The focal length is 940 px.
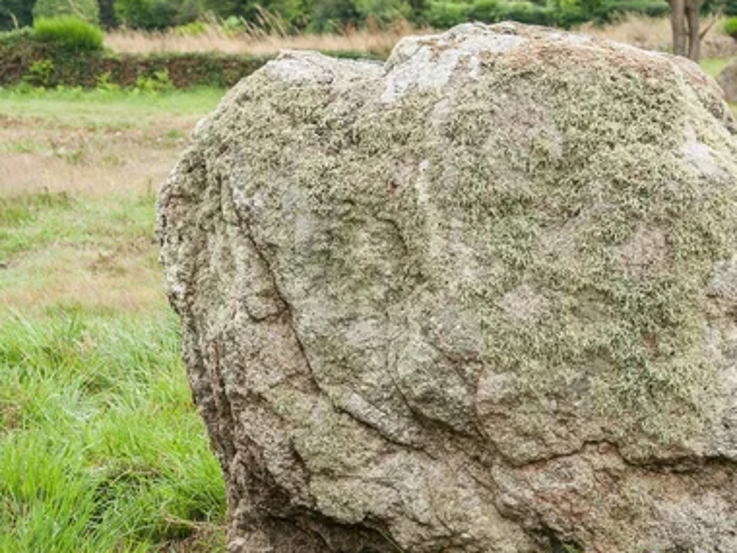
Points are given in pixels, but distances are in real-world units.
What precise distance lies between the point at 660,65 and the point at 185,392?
2525 millimetres

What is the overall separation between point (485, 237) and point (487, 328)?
231mm

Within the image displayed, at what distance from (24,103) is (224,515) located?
1802 centimetres

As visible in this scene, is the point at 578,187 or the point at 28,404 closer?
the point at 578,187

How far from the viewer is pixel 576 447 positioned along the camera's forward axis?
2273 millimetres

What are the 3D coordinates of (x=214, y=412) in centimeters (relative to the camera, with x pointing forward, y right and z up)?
(278, -46, -40)

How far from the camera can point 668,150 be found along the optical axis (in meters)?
2.33

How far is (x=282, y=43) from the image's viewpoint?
25.3 meters

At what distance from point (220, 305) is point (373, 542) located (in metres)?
0.78

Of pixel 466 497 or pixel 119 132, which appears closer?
pixel 466 497

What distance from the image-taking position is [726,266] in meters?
2.25

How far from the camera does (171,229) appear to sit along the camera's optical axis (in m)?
2.87

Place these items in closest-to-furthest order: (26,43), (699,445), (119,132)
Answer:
(699,445) → (119,132) → (26,43)

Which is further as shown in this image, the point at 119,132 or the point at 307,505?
the point at 119,132

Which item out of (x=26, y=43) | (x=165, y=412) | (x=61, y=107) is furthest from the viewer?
(x=26, y=43)

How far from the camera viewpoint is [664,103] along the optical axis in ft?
7.85

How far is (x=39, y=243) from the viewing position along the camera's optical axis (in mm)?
8221

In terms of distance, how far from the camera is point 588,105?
239cm

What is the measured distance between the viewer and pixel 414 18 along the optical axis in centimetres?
3762

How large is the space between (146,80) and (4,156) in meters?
10.7

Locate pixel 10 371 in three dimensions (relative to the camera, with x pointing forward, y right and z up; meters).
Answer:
(4.50, -1.71, -0.46)

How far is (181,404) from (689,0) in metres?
17.0

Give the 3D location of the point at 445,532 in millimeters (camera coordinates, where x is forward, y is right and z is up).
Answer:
(2360, 194, -648)
